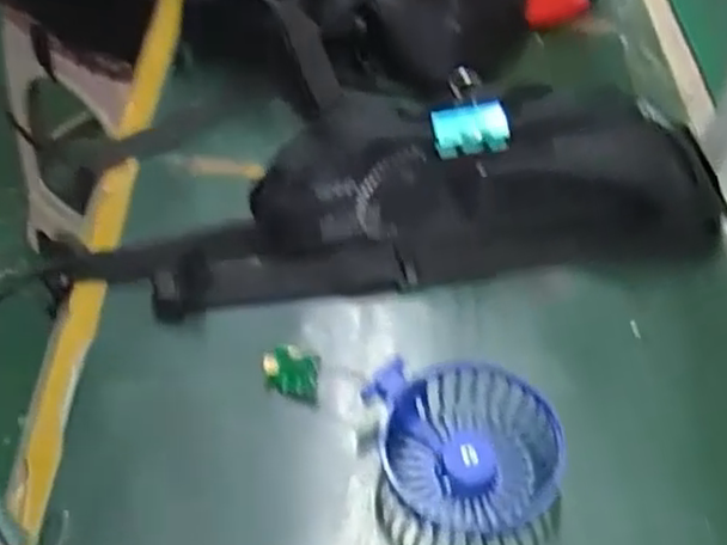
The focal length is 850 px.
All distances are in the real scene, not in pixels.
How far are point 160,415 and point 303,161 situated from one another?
6.60 inches

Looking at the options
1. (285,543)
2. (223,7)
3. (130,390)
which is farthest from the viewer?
(223,7)

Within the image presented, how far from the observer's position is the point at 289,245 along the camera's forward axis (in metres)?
0.517

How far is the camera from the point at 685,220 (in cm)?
51.9

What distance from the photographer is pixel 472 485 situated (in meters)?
0.417

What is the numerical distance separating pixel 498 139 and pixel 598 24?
28.9cm

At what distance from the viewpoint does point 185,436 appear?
0.454 metres

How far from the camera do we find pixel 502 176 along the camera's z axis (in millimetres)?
504

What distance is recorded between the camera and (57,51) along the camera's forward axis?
1.109 metres

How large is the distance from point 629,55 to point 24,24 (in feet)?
2.582

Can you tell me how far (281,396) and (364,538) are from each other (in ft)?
0.299

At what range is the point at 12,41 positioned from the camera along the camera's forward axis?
3.846 feet

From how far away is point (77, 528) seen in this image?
414 mm

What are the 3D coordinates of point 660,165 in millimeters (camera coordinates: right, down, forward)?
(182, -65, 510)

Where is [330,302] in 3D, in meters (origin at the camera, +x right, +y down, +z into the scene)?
(-0.018, 0.018, 0.506)

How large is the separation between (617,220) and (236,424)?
0.850 feet

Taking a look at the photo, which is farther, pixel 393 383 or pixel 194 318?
pixel 194 318

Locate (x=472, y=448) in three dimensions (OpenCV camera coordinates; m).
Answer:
(0.055, 0.088, 0.424)

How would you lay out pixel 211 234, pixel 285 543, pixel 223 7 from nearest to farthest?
pixel 285 543, pixel 211 234, pixel 223 7

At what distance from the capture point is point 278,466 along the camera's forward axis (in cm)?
44.7

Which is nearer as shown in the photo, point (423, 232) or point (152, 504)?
point (152, 504)

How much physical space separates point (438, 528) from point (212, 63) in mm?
420
